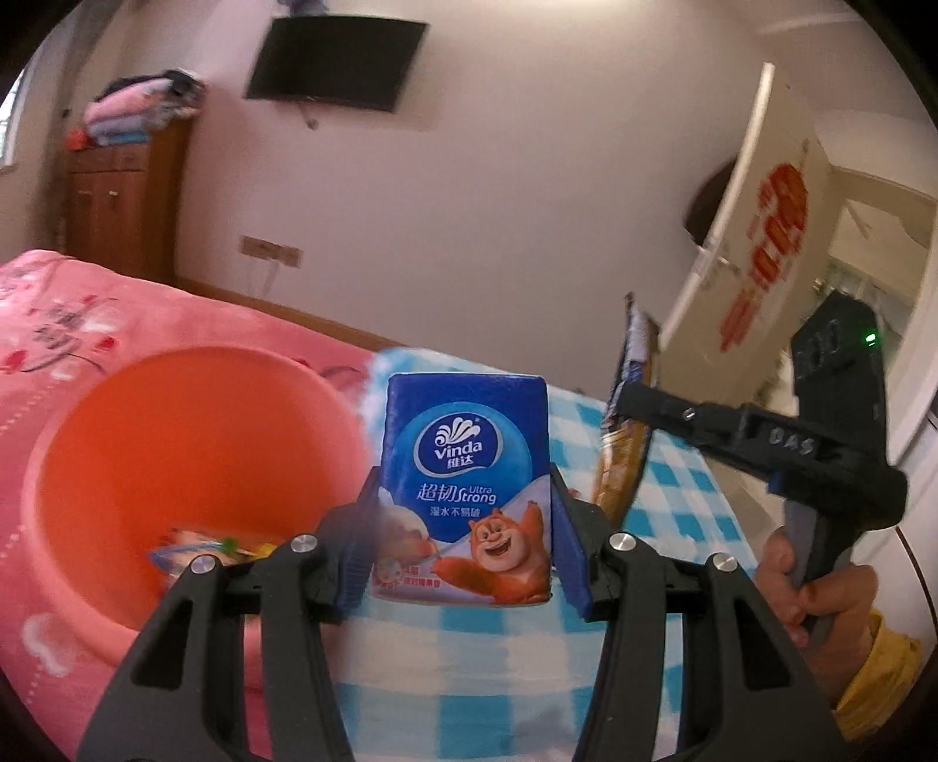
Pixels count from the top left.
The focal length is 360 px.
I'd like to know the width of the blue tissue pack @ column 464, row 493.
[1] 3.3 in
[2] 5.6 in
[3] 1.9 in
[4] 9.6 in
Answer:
3
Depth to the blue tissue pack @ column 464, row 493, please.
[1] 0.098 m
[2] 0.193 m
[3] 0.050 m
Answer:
1
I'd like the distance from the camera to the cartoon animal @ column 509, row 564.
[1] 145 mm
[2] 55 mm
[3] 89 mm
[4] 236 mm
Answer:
3
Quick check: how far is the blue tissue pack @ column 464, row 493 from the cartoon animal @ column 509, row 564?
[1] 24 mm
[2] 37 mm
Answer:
1
